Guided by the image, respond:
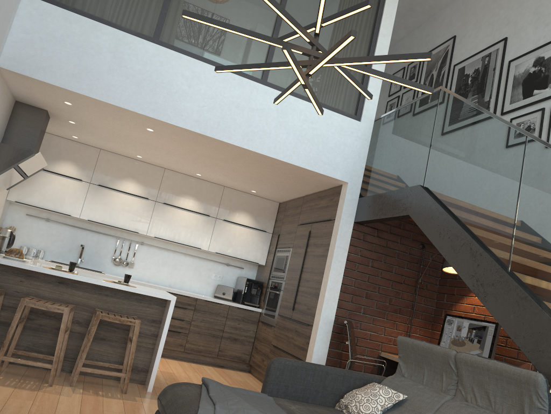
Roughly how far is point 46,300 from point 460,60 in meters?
5.53

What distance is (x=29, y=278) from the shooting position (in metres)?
4.18

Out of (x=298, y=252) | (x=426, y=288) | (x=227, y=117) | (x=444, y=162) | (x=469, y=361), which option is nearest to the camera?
(x=469, y=361)

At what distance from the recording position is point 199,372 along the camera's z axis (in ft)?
18.4

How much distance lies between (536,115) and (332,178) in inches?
82.7

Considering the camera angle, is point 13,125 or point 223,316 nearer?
point 13,125

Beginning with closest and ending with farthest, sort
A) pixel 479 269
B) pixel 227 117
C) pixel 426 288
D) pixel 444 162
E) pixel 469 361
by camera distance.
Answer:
pixel 469 361 < pixel 479 269 < pixel 444 162 < pixel 227 117 < pixel 426 288

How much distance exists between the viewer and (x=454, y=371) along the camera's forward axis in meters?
3.03

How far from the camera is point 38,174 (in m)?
5.98

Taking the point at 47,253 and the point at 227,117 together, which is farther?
the point at 47,253

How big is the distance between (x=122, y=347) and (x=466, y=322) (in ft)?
10.8

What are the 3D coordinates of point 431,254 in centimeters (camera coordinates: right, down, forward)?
(176, 54, 540)

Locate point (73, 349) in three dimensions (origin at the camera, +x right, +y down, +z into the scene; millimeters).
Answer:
(-1798, 1266, 4245)

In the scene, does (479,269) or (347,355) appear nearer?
(479,269)

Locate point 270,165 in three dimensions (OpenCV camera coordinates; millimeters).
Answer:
(-49, -445, 5161)

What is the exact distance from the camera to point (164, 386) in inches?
180

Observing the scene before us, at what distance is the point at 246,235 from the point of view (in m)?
6.83

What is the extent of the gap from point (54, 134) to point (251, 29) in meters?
2.94

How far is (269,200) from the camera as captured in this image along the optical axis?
7.01 metres

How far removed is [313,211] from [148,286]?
90.4 inches

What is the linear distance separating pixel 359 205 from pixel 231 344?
105 inches

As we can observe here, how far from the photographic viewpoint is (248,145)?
15.6ft

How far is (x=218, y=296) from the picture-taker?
6.76 m
